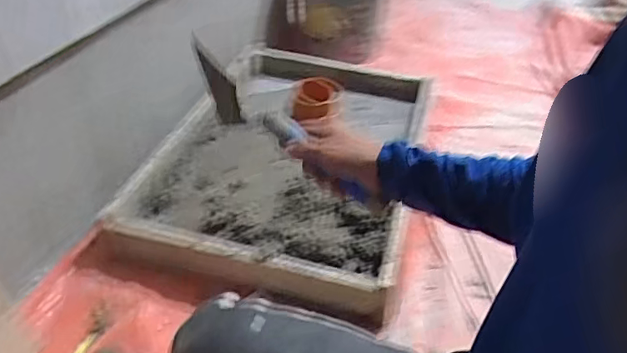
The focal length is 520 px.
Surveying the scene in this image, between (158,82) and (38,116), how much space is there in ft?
1.002

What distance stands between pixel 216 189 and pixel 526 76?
0.985 meters

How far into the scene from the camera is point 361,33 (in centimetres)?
150.3

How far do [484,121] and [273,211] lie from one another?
62.7 centimetres

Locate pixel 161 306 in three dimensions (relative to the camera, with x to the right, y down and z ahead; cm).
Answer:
(-25.6, 21.9, 88.2)

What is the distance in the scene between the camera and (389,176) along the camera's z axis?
55.7 centimetres

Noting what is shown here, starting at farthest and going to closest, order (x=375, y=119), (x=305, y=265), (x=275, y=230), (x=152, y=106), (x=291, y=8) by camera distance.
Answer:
(x=291, y=8)
(x=375, y=119)
(x=152, y=106)
(x=275, y=230)
(x=305, y=265)

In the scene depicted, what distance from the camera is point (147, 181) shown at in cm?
103.6

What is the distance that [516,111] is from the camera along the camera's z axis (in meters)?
1.364

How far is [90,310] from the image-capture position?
34.22 inches

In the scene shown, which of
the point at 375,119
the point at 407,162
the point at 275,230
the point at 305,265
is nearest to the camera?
the point at 407,162

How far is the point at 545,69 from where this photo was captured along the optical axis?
5.095ft

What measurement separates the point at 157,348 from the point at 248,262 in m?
0.191

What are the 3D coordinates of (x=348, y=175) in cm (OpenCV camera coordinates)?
(3.9, -0.1, 57.2)

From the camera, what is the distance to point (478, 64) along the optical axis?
1.504 metres

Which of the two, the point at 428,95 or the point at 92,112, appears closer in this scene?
the point at 92,112

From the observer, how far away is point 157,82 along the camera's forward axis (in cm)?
108.7

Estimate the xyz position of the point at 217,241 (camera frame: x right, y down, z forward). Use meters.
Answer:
(-0.166, 0.113, 0.902)

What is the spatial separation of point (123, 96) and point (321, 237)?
0.464m

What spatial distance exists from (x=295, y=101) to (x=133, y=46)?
0.376 metres

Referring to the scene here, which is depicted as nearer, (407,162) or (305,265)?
(407,162)

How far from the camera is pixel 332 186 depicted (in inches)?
24.81

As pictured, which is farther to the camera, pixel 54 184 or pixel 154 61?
pixel 154 61
